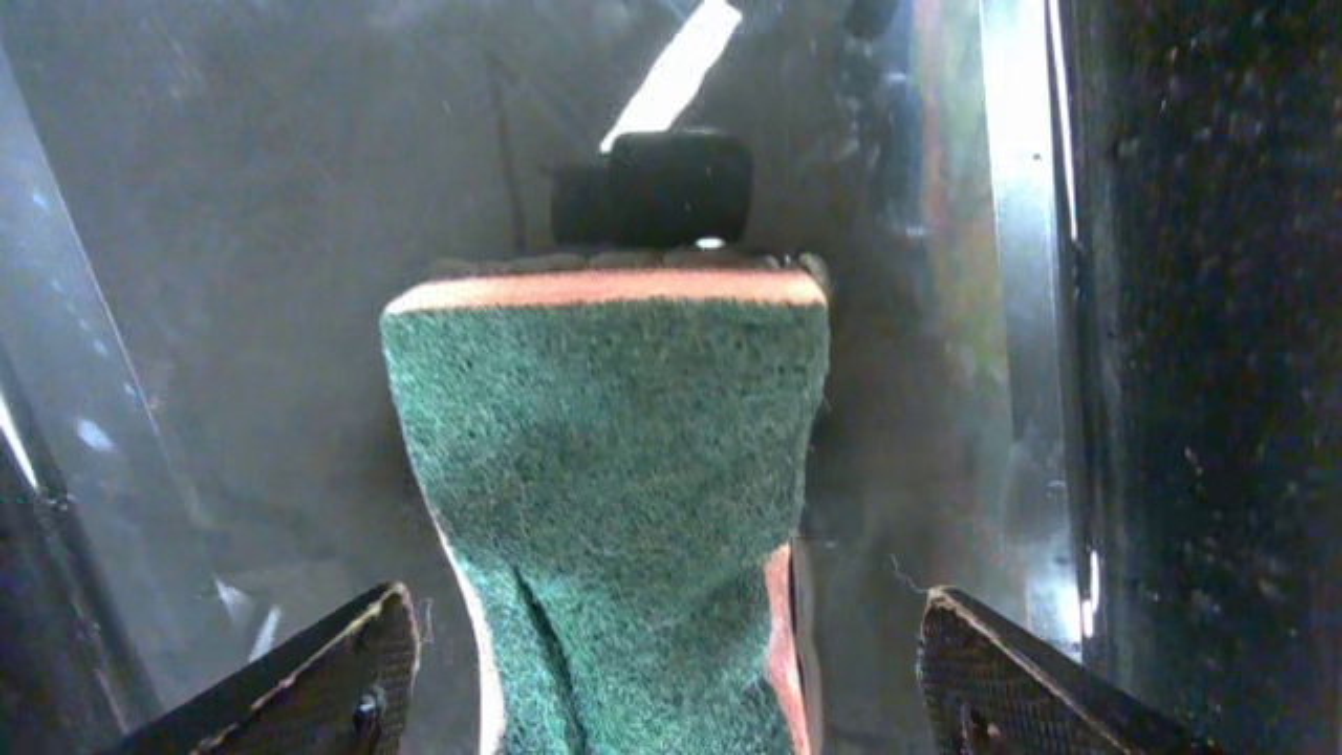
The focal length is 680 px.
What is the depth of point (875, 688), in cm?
12.6
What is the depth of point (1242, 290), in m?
0.083
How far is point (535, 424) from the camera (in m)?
0.084
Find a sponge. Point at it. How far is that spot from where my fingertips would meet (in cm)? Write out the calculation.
Where the fingertips would meet: at (663, 624), depth ≈ 9.5 cm
Sponge: at (611, 483), depth ≈ 8.5 cm
Forward = object depth − fingertip depth = 8.5 − 9.5 = -1.0 cm
Right of the fingertips ≈ -0.6 cm
Down from the fingertips ≈ -2.1 cm
Total distance = √(forward² + right² + down²) = √((-1.0)² + (-0.6)² + (-2.1)²) = 2.4 cm
